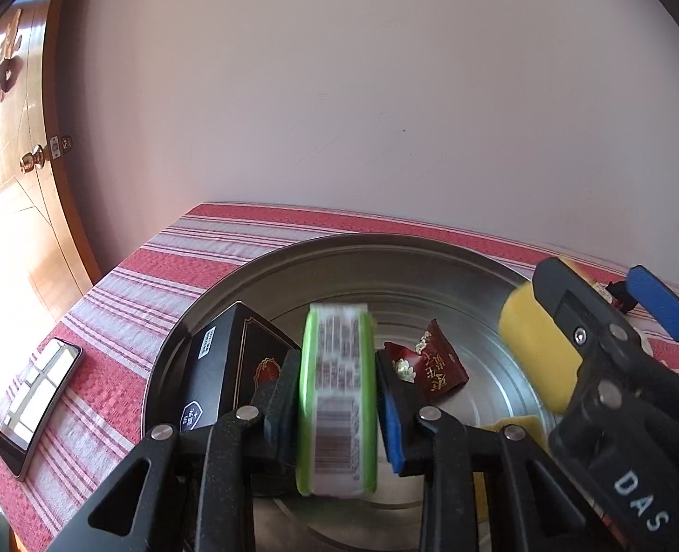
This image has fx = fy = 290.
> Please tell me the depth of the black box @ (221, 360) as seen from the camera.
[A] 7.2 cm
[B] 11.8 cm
[B]
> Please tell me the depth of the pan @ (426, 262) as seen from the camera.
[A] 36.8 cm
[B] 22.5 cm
[B]
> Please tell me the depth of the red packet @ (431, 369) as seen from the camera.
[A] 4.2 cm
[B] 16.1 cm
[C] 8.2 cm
[B]
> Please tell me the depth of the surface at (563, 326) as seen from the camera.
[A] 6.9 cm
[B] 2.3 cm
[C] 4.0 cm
[A]
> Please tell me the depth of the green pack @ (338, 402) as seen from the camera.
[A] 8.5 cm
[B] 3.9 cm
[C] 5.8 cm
[A]
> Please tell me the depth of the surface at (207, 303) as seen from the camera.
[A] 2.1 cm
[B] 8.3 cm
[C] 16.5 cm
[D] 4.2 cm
[C]
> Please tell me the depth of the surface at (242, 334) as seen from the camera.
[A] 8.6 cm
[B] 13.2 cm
[B]
